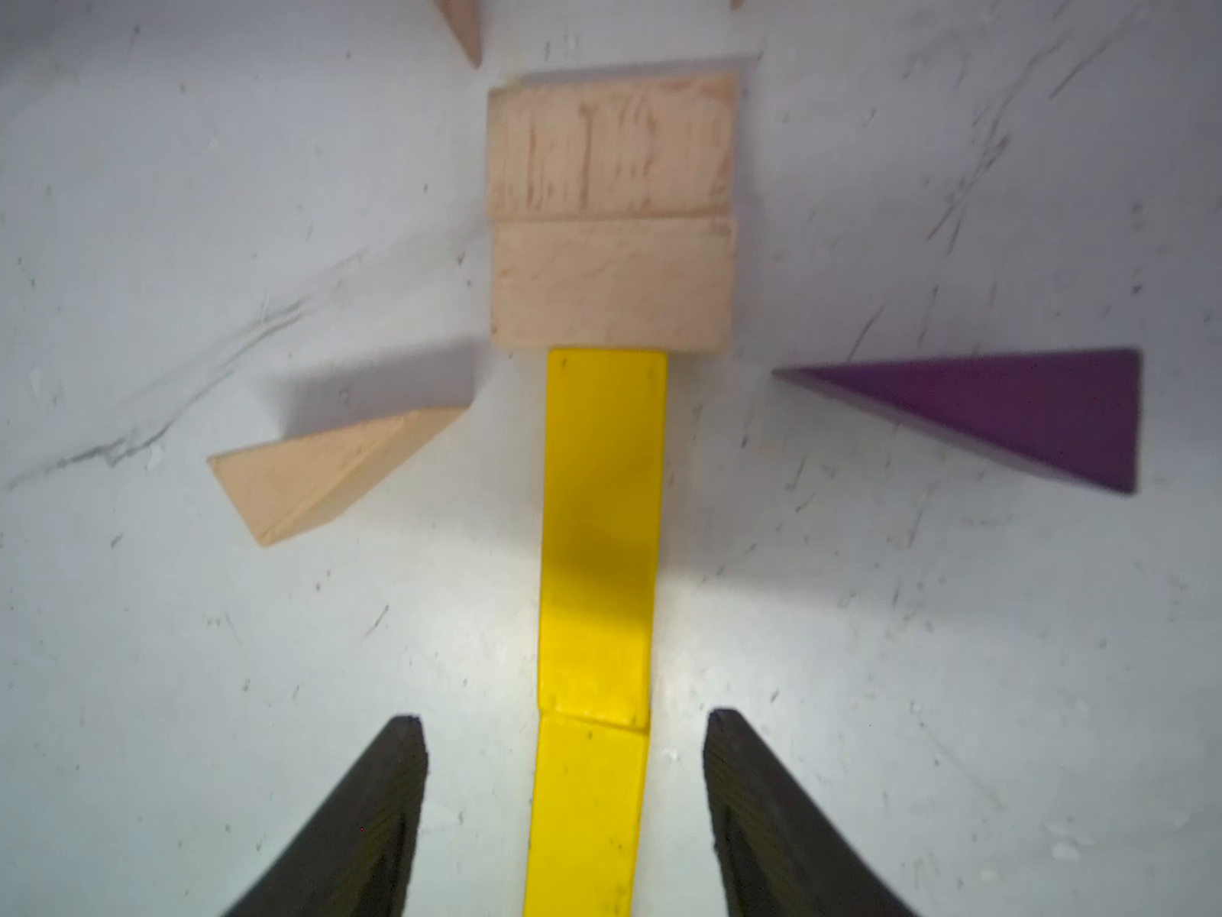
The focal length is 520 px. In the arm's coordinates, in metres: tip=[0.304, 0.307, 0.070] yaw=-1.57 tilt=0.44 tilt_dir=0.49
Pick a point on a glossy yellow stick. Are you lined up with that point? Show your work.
Glossy yellow stick: at (601, 541)
Going straight down, the gripper lands at: (597, 645)
Offset right in the picture ≈ 0.000 m
Offset up in the picture ≈ 0.026 m
Picture right, in the arm's axes = (cos(yaw), sin(yaw)) = (cos(-1.57), sin(-1.57)) = (0.001, -1.000)
Picture up, in the arm's axes = (-sin(yaw), cos(yaw)) = (1.000, 0.001)
Move = offset right × picture right + offset up × picture up = 0.000 × (0.001, -1.000) + 0.026 × (1.000, 0.001) = (0.026, 0.000) m
New position = tip + move = (0.304, 0.307) + (0.026, 0.000) = (0.330, 0.307) m
Length of the move = √(0.026² + 0.000²) = 0.026 m
Lined up (within 0.02 m)? 0.026 ≥ 0.02, so no
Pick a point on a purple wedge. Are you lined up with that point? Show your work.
Purple wedge: at (1009, 413)
Going straight down, the gripper lands at: (597, 645)
Offset right in the picture ≈ 0.081 m
Offset up in the picture ≈ 0.057 m
Picture right, in the arm's axes = (cos(yaw), sin(yaw)) = (cos(-1.57), sin(-1.57)) = (0.001, -1.000)
Picture up, in the arm's axes = (-sin(yaw), cos(yaw)) = (1.000, 0.001)
Move = offset right × picture right + offset up × picture up = 0.081 × (0.001, -1.000) + 0.057 × (1.000, 0.001) = (0.057, -0.081) m
New position = tip + move = (0.304, 0.307) + (0.057, -0.081) = (0.361, 0.226) m
Length of the move = √(0.057² + (-0.081)²) = 0.099 m
Lined up (within 0.02 m)? 0.099 ≥ 0.02, so no
